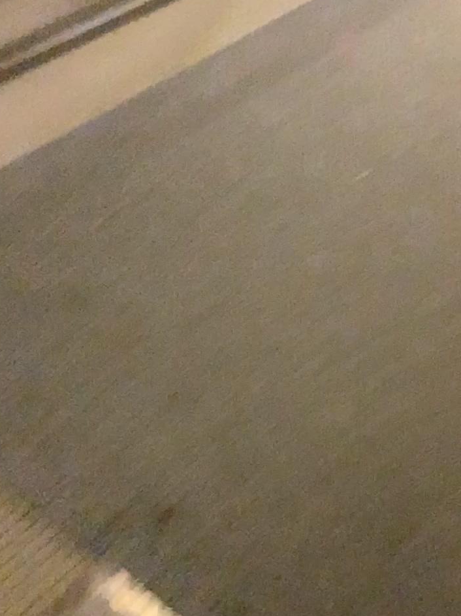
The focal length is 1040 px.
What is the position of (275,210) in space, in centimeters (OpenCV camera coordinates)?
(10, -22, 233)

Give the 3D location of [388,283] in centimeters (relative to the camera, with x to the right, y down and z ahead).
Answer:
(33, -5, 216)

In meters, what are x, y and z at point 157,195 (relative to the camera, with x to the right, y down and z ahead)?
(-0.16, -0.25, 2.35)

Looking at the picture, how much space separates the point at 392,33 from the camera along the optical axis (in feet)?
9.65

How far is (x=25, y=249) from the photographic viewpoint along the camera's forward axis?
2.20 metres

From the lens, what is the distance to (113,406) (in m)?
1.89

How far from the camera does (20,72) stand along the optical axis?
2693mm

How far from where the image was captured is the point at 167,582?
163 cm

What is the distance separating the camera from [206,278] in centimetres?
215

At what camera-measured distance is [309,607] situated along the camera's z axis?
160 centimetres

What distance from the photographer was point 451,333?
2.06 meters

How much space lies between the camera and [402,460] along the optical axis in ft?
5.96

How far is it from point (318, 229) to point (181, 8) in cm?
105
